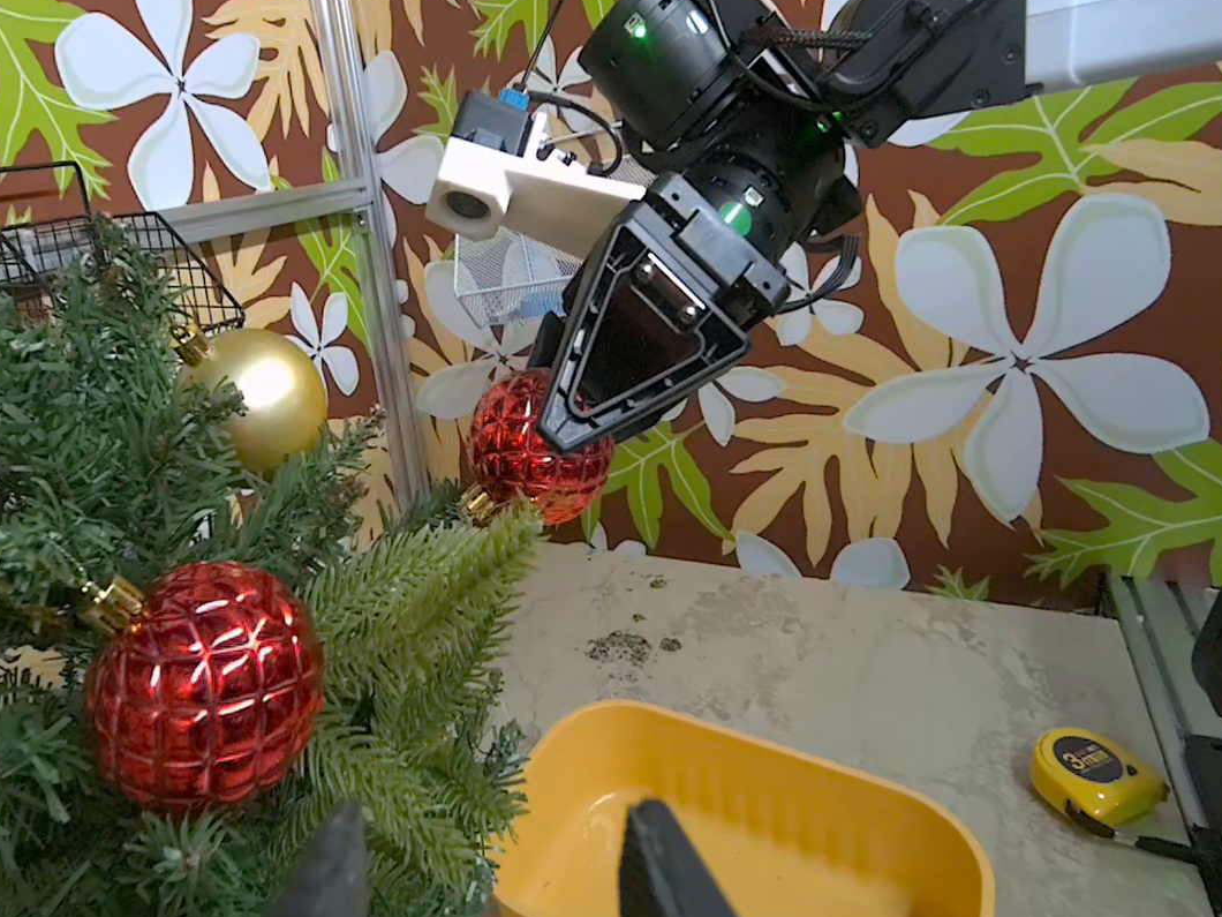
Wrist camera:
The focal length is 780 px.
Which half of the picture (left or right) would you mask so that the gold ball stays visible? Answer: right
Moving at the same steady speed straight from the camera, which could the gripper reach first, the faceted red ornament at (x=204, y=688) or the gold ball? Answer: the faceted red ornament
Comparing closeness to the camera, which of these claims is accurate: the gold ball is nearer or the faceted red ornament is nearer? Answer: the faceted red ornament is nearer
